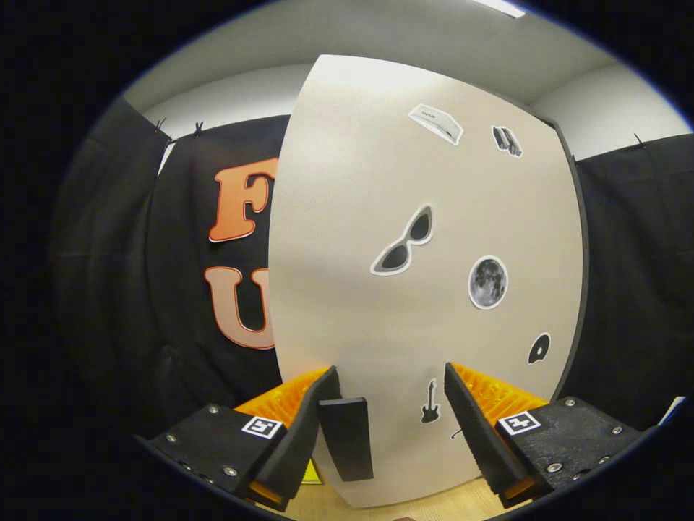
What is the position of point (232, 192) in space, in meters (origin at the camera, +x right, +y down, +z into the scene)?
(-0.377, -0.246, 0.672)

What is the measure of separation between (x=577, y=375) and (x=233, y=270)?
1452 mm

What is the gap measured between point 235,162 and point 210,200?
16.8 centimetres

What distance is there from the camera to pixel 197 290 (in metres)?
0.628

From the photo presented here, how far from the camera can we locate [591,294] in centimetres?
58.3

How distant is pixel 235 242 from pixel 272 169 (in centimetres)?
28.6

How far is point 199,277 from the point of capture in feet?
2.071

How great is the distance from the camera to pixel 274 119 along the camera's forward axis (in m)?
0.717

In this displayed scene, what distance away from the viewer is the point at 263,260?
65.0 cm

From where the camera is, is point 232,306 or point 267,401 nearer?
point 267,401

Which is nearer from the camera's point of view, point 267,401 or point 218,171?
point 267,401

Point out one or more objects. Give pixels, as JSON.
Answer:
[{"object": "grey moon", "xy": [488, 282]}, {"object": "shoe cabinet door", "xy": [422, 290]}, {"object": "black guitar", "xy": [430, 403]}, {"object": "black handle", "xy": [348, 438]}]

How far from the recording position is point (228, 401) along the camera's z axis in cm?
59.9

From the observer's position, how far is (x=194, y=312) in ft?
2.041

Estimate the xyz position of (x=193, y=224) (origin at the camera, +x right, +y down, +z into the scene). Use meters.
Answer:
(-0.510, -0.135, 0.648)

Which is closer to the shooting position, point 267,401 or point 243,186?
point 267,401

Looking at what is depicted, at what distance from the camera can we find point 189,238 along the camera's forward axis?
64.3 centimetres

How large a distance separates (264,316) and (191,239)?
0.372m
